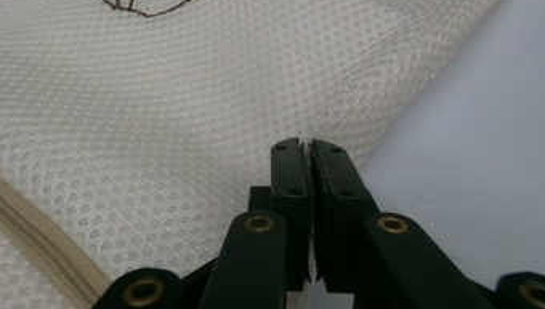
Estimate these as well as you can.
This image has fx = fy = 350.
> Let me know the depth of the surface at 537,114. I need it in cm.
13.3 cm
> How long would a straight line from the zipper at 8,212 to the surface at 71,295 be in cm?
3.3 cm
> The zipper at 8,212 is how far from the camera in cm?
10.2 cm
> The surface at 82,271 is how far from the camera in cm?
9.3 cm
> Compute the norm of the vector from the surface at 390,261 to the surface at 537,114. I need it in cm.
11.7 cm
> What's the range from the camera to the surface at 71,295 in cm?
9.1 cm
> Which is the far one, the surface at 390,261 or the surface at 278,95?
the surface at 278,95
